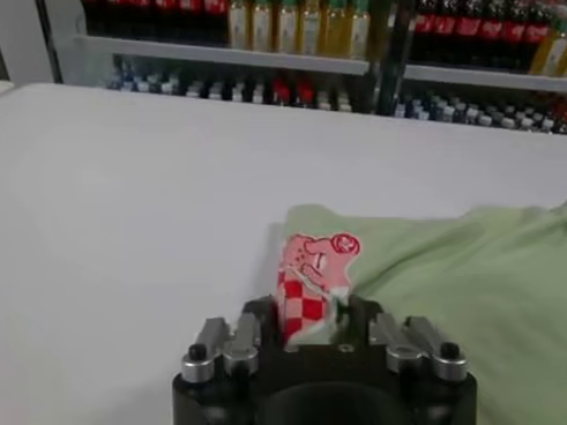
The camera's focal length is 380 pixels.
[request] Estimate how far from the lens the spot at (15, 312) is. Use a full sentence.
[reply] Seen from the camera, the spot at (15, 312) lies at a depth of 22.1 cm.
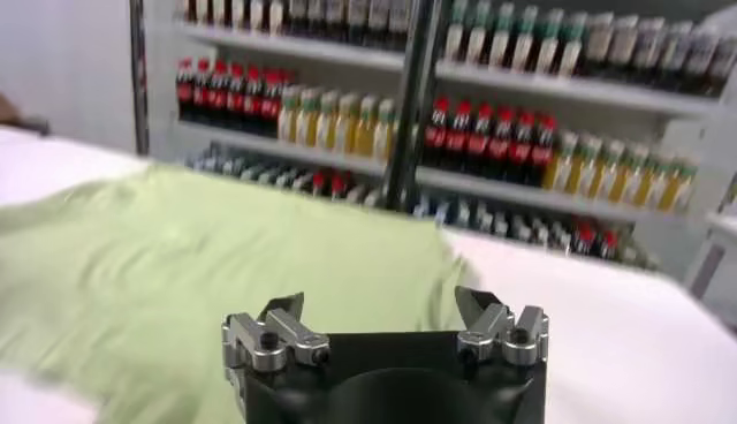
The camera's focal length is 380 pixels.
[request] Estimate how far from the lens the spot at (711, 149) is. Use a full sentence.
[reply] Seen from the camera, the spot at (711, 149) lies at a depth of 116.7 cm.
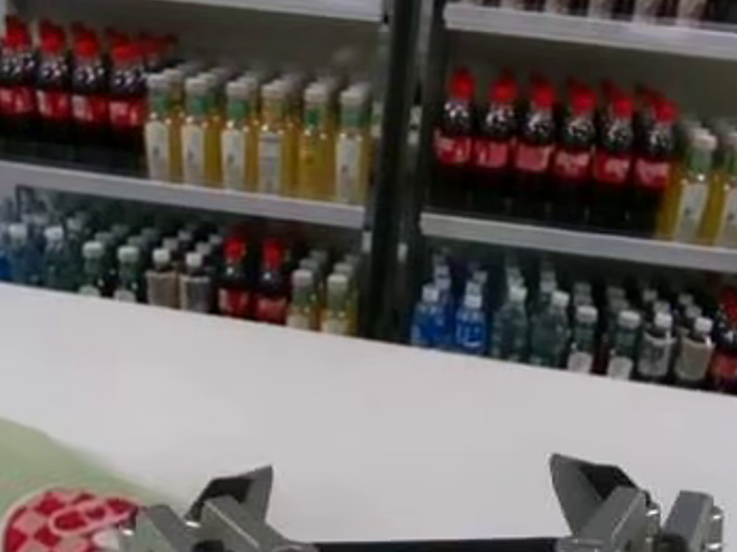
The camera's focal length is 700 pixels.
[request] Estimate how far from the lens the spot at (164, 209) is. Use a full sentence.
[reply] Seen from the camera, the spot at (164, 209) lies at a depth of 162.8 cm.
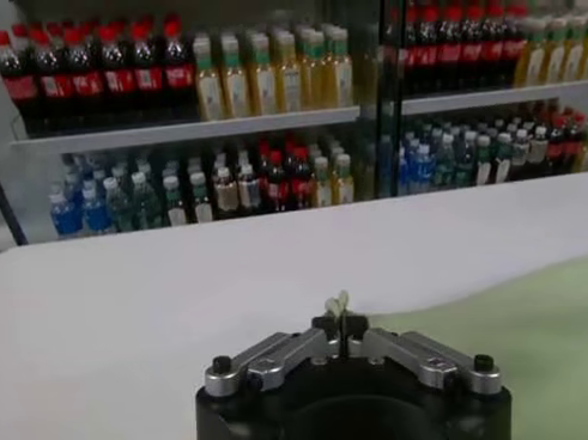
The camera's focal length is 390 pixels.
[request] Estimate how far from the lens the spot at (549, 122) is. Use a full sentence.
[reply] Seen from the camera, the spot at (549, 122) lies at a depth of 133.4 cm.
